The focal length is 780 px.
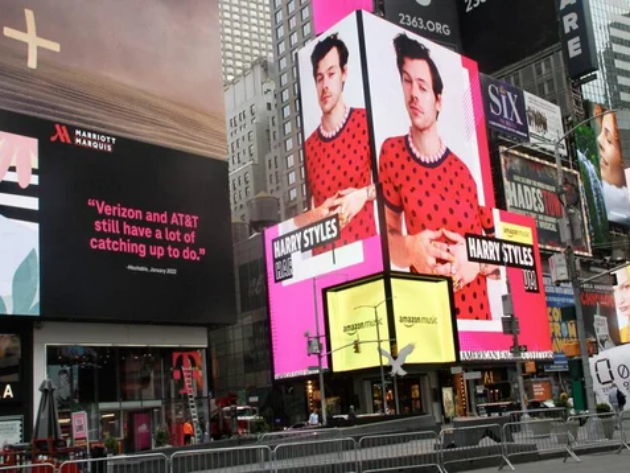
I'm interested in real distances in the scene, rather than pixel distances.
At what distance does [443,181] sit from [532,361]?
17.4 meters

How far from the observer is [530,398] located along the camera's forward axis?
65.9 m

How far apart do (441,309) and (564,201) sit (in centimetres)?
3307

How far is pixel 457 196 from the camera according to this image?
6269 centimetres

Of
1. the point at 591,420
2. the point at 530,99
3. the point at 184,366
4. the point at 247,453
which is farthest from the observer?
the point at 530,99

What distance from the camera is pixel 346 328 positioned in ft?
185

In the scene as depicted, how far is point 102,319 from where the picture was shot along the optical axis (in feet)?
117

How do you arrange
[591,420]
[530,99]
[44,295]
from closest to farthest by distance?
[591,420] < [44,295] < [530,99]

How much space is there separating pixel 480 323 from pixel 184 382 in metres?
27.4

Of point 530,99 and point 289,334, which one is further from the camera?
point 530,99

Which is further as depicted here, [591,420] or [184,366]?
[184,366]

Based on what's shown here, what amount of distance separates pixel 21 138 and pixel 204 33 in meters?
13.4

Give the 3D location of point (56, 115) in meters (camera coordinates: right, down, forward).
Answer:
(-11.73, -5.48, 35.67)

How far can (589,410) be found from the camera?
22639 mm

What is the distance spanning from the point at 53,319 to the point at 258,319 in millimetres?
42174

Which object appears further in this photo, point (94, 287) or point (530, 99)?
point (530, 99)

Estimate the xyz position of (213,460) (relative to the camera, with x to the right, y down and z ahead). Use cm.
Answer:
(-211, 466, 1628)

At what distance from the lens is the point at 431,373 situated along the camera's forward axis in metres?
57.1

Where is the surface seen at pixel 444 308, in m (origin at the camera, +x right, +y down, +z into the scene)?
(9.38, 5.22, 56.24)

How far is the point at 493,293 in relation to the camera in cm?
6180

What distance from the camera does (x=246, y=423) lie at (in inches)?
2026

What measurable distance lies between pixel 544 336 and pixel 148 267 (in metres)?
41.2

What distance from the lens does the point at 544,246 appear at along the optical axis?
2958 inches
